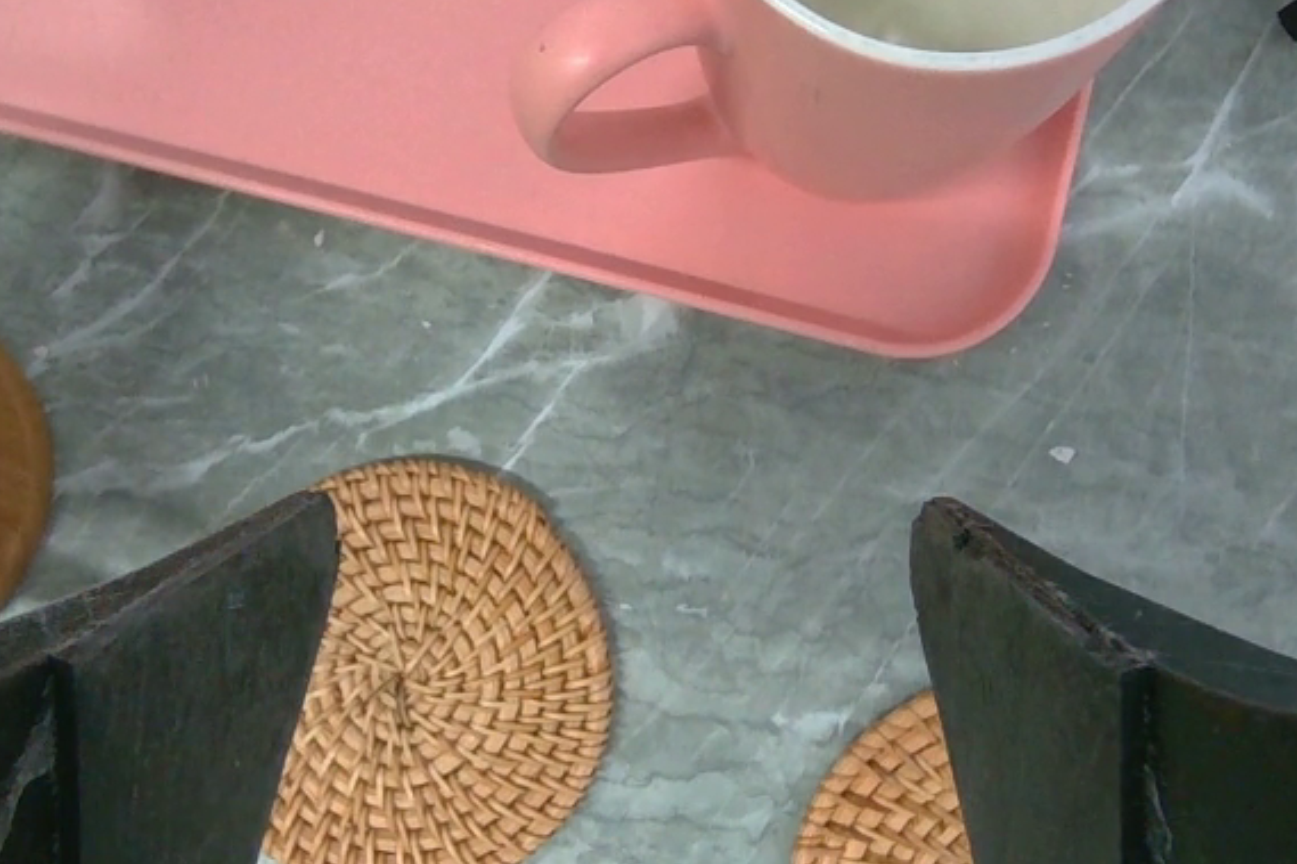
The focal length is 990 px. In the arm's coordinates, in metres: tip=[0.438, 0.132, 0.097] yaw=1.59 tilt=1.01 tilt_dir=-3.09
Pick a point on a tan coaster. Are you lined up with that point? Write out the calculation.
Tan coaster: at (452, 730)
Spot straight below the gripper: (656, 523)
Gap right in the picture ≈ -0.046 m
Gap up in the picture ≈ -0.047 m
Picture right, in the arm's axes = (cos(yaw), sin(yaw)) = (cos(1.59), sin(1.59)) = (-0.019, 1.000)
Picture up, in the arm's axes = (-sin(yaw), cos(yaw)) = (-1.000, -0.019)
Move = gap right × picture right + gap up × picture up = -0.046 × (-0.019, 1.000) + (-0.047) × (-1.000, -0.019) = (0.048, -0.045) m
New position = tip + move = (0.438, 0.132) + (0.048, -0.045) = (0.486, 0.087) m
Distance to move = √(0.048² + (-0.045)²) = 0.066 m
Lined up (within 0.02 m)? 0.066 ≥ 0.02, so no
